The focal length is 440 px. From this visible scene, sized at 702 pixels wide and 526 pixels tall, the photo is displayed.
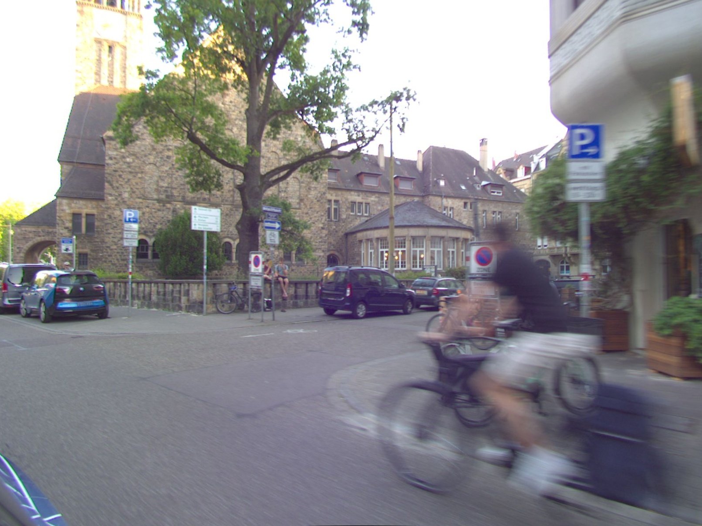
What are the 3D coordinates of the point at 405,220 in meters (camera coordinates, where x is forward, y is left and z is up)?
(34.38, -4.31, 3.23)

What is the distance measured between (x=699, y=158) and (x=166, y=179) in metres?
32.4

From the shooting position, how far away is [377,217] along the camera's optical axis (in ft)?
133

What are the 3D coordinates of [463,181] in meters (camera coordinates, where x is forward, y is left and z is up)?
(46.56, -12.10, 8.48)

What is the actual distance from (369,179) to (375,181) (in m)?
0.56

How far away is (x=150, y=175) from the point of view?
31891 mm

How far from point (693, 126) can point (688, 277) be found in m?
3.15

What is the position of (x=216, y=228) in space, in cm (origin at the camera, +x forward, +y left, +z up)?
(1490, 455, 112)

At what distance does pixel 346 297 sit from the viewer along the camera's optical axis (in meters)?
14.9

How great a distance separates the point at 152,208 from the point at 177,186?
2391 mm

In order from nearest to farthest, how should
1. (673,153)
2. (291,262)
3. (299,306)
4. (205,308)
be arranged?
(673,153) → (205,308) → (299,306) → (291,262)

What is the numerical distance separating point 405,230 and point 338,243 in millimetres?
8195

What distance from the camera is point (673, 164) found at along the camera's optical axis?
5783 millimetres

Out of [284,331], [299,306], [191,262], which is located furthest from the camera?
[191,262]

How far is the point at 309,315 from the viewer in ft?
52.4

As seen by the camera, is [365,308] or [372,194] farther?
[372,194]

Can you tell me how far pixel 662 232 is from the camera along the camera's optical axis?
23.7 feet

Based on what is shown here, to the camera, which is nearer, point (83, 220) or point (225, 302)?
point (225, 302)

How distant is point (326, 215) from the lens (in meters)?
36.9

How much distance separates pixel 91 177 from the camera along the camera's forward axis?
3665cm

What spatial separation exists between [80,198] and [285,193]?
47.9 feet

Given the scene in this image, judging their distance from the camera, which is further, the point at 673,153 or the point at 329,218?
the point at 329,218

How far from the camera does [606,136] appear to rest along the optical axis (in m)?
5.00
